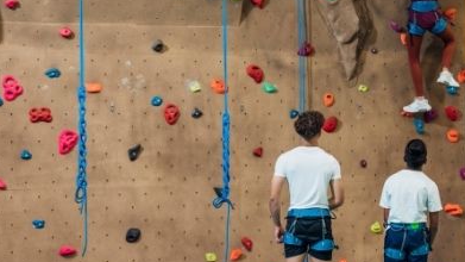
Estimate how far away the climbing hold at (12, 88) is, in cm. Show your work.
Edge pixels: (10, 75), (10, 101)
Real size ≈ 22.1 cm
Apparent size = 101 − 75 = 26 px
Focal length ≈ 1060 px
Distance from the camera = focal length × real size ÷ apparent size = 1060 × 22.1 ÷ 26 = 901.0 cm
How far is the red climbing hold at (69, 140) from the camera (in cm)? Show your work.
Edge pixels: (67, 129), (67, 153)
Real size ≈ 20.9 cm
Apparent size = 153 − 129 = 24 px
Distance from the camera = focal length × real size ÷ apparent size = 1060 × 20.9 ÷ 24 = 923.1 cm
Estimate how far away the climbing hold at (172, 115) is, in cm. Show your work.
Edge pixels: (171, 103), (171, 125)
Real size ≈ 19.1 cm
Apparent size = 125 − 103 = 22 px
Distance from the camera = focal length × real size ÷ apparent size = 1060 × 19.1 ÷ 22 = 920.3 cm
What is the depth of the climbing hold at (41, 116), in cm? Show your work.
Edge pixels: (28, 115), (52, 115)
Real size ≈ 19.8 cm
Apparent size = 52 − 28 = 24 px
Distance from the camera = focal length × real size ÷ apparent size = 1060 × 19.8 ÷ 24 = 874.5 cm
